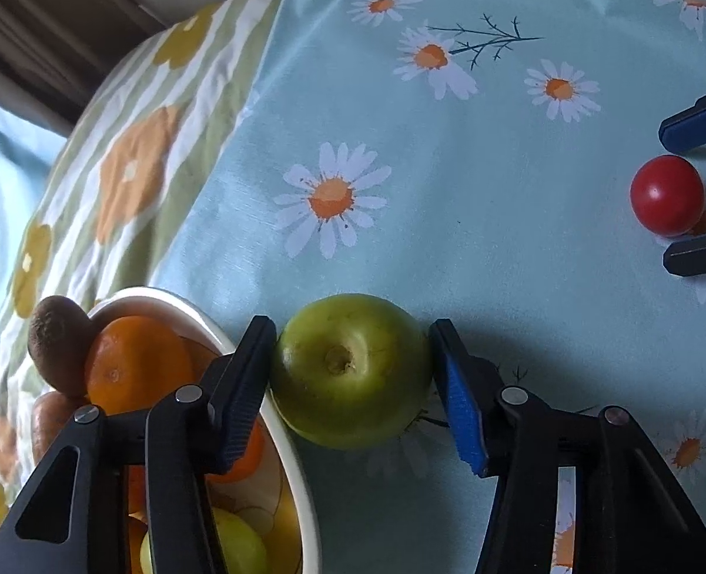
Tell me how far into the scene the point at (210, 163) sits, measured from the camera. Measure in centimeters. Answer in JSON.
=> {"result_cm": 48.0}
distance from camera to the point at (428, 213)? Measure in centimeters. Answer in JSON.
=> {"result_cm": 14.7}
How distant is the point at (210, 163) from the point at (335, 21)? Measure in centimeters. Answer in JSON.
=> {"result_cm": 34.2}
